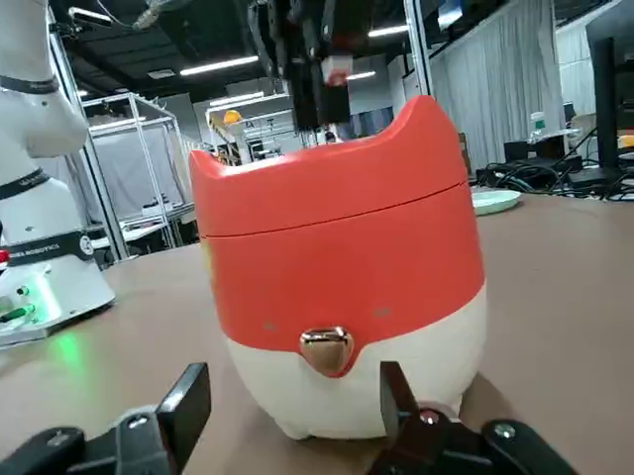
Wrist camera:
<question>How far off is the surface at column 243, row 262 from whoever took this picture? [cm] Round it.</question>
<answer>Its depth is about 20 cm.</answer>
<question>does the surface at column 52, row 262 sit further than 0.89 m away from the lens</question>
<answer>No</answer>
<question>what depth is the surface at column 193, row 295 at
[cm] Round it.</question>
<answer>I'd say 67 cm.</answer>
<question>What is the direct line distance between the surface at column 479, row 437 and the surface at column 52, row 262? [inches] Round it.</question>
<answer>Straight line: 28 in.</answer>
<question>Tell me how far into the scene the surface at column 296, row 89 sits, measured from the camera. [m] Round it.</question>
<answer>0.27 m or so.</answer>
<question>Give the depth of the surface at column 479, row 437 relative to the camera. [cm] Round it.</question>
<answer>I'd say 10 cm.</answer>
